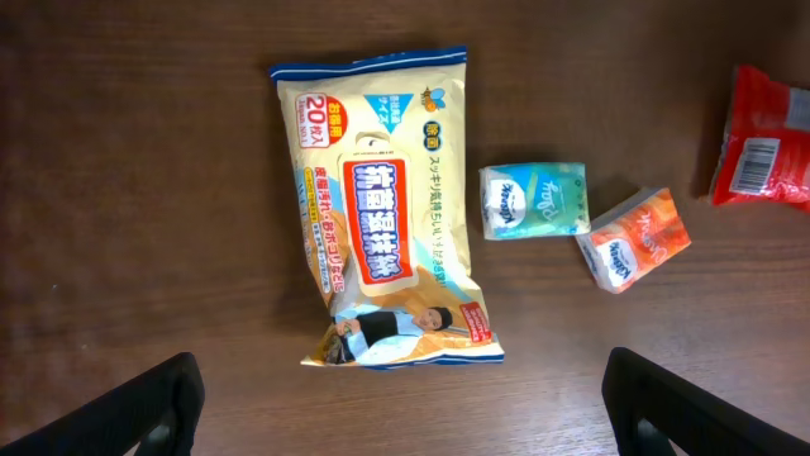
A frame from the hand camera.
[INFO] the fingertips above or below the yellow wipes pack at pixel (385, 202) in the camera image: below
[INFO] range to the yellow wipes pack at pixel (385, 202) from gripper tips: 19.1 cm
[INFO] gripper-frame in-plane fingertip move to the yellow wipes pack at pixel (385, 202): 1.3 cm left / 3.4 cm down
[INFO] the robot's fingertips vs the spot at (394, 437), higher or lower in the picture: higher
